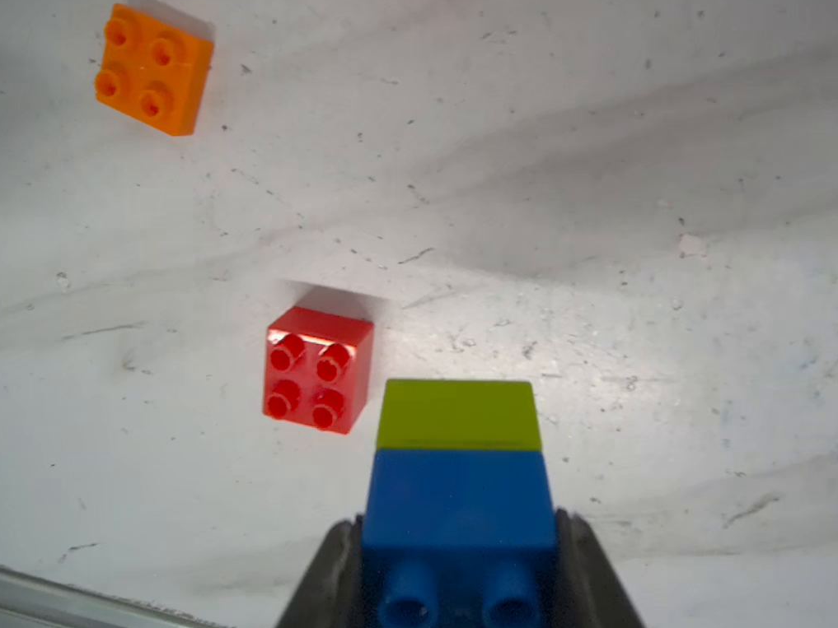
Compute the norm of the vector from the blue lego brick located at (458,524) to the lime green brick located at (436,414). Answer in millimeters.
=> about 24 millimeters
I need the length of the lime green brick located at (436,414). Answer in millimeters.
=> about 30 millimeters
